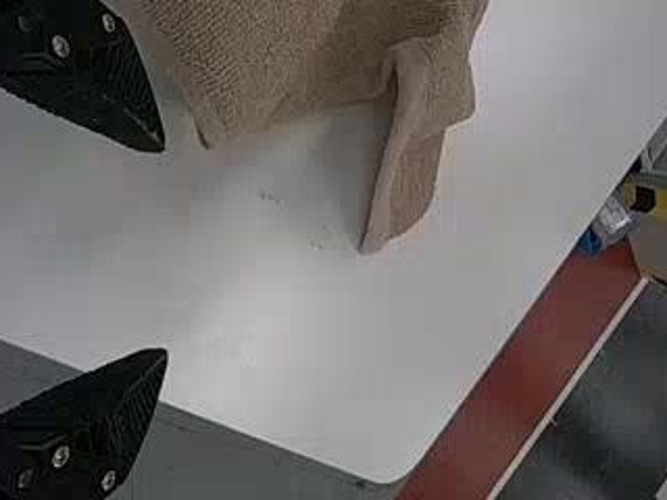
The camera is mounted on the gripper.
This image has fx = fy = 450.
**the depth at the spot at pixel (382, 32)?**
0.252m.

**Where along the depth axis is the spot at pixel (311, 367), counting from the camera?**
0.332m.

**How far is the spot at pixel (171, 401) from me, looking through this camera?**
0.279m.

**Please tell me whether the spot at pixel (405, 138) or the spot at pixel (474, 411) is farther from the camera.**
The spot at pixel (474, 411).

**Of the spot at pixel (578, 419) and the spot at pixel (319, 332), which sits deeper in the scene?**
The spot at pixel (578, 419).

